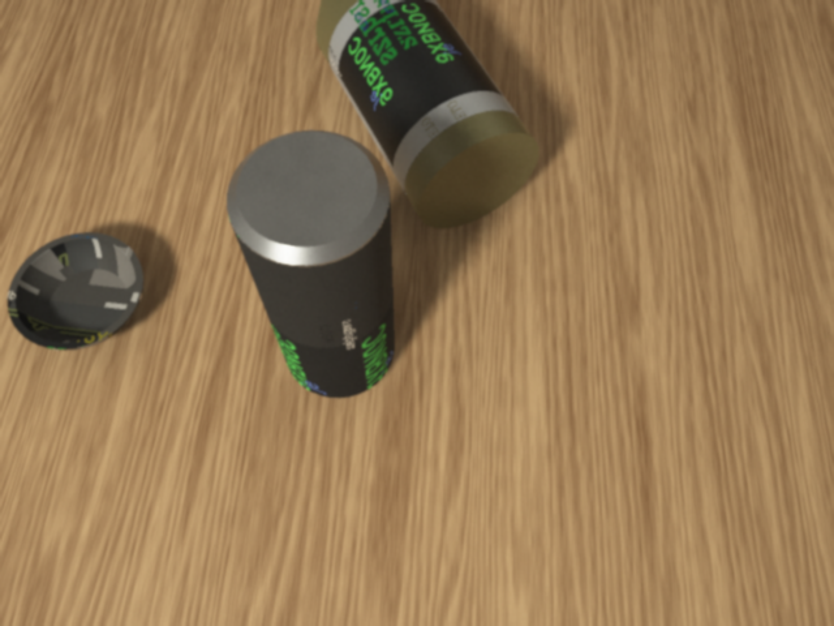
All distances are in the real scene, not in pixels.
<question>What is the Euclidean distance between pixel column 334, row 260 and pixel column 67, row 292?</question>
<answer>approximately 20.1 centimetres</answer>
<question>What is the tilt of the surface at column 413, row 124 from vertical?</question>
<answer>approximately 48 degrees</answer>
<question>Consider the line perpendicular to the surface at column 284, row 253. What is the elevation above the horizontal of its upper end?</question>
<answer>approximately 45 degrees</answer>
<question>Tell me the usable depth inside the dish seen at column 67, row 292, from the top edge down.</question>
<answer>approximately 1.5 centimetres</answer>
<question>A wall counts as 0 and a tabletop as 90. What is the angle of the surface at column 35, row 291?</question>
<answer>approximately 33 degrees</answer>
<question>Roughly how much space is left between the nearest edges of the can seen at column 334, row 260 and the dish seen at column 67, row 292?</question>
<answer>approximately 7.0 centimetres</answer>
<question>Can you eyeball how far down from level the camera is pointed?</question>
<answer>approximately 64 degrees</answer>
